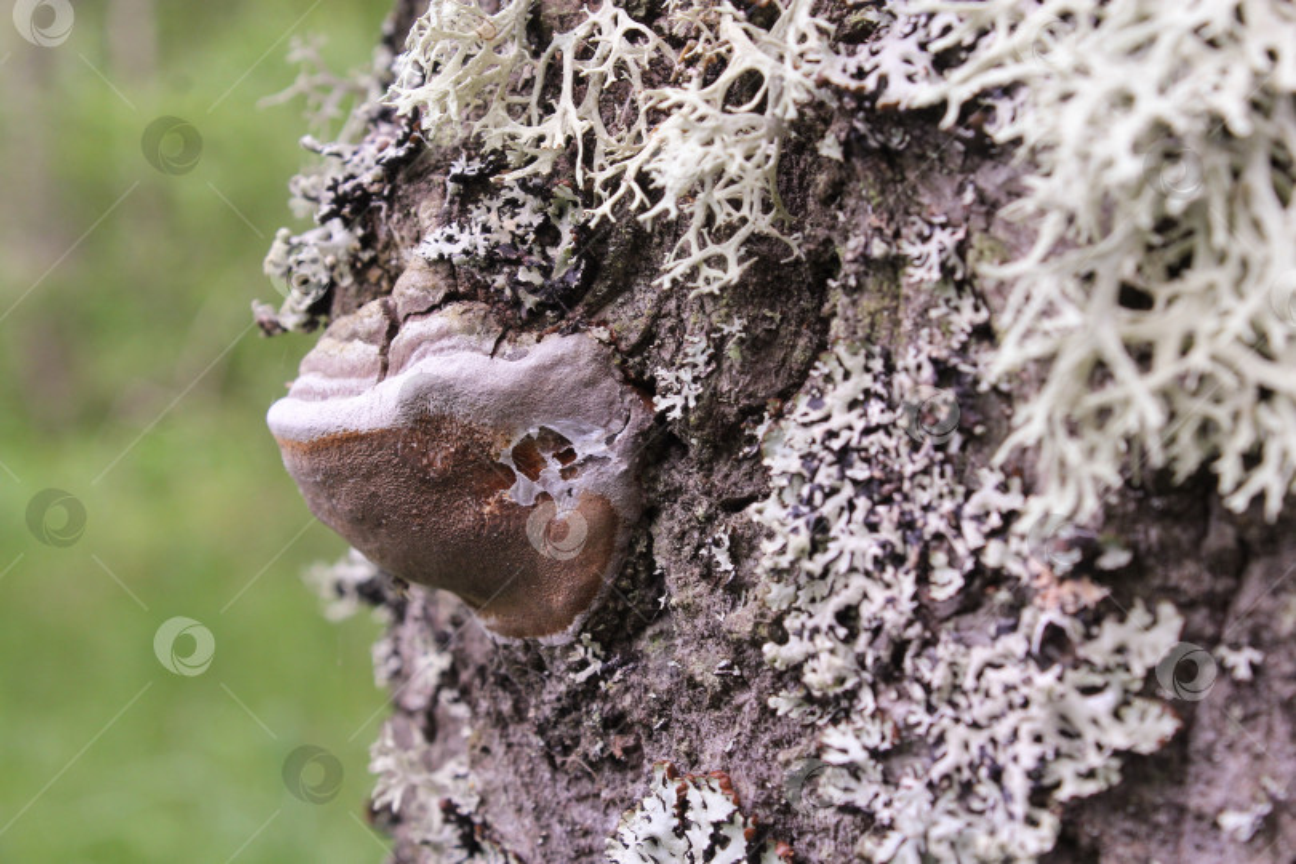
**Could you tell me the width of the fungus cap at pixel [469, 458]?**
Approximately 0.055 metres

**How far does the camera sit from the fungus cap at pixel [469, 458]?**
Approximately 0.196 metres

